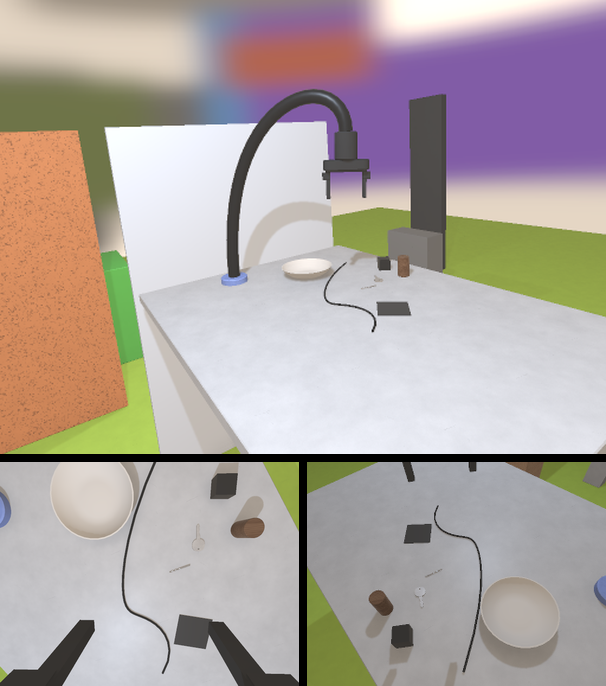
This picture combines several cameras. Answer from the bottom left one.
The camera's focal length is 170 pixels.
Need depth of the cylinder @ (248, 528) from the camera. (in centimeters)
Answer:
32.7 cm
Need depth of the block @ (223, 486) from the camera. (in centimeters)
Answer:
33.8 cm
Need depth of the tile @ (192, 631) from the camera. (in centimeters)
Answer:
44.3 cm
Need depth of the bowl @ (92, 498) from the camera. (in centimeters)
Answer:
38.9 cm
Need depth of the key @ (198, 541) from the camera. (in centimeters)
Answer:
39.6 cm
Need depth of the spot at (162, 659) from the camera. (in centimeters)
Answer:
46.7 cm
